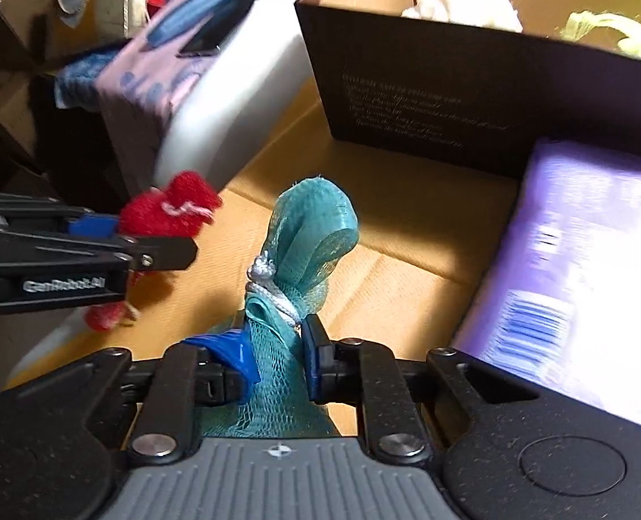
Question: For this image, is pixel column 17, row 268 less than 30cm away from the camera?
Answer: Yes.

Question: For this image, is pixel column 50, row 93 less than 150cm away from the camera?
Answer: Yes.

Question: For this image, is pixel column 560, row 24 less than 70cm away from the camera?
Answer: Yes.

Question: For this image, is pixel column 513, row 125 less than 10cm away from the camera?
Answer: No.

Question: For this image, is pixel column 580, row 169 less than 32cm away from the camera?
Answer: Yes.

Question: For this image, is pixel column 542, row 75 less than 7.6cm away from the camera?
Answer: No.

